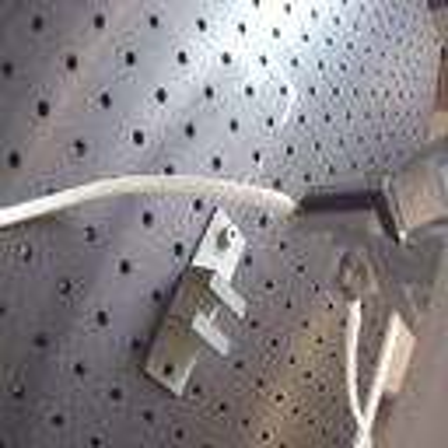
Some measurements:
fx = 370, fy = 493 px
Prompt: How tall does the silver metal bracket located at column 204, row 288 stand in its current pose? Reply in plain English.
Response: The silver metal bracket located at column 204, row 288 rises 2.9 cm from the work surface.

